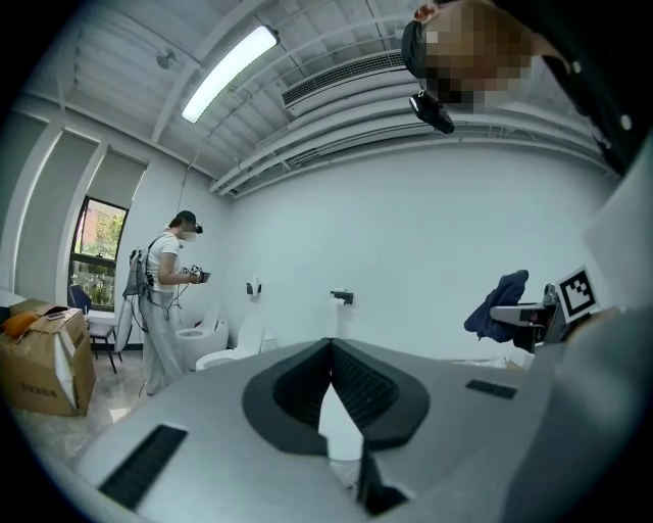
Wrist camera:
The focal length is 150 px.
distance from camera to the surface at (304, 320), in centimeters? About 138.8 centimeters.
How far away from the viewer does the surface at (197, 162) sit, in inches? Around 63.7 inches.
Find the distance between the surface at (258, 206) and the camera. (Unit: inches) Somewhere near 78.6 inches.
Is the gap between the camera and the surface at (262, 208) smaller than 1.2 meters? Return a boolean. False
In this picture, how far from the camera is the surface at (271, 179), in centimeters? Maybe 187.9 centimeters.
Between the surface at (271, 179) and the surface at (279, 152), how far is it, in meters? 0.453 meters
